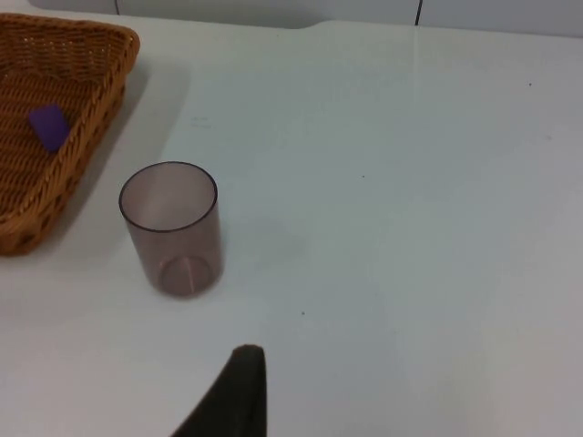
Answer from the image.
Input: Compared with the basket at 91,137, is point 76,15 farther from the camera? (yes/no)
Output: Yes.
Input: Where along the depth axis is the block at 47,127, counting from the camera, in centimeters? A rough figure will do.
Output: 53 cm.
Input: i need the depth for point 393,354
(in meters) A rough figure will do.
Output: 0.42 m.
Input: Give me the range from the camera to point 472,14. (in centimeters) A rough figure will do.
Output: 72 cm.
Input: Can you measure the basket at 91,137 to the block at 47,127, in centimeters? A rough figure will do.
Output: 5 cm.
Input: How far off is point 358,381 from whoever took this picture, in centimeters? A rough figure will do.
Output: 41 cm.
